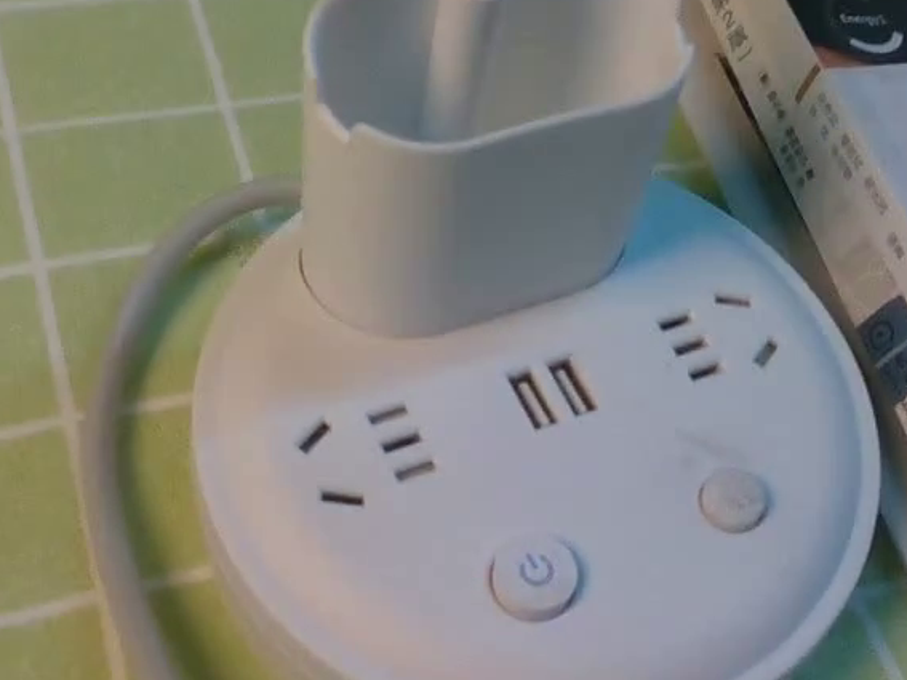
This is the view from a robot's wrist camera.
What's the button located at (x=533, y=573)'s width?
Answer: Looks like 1.5 cm.
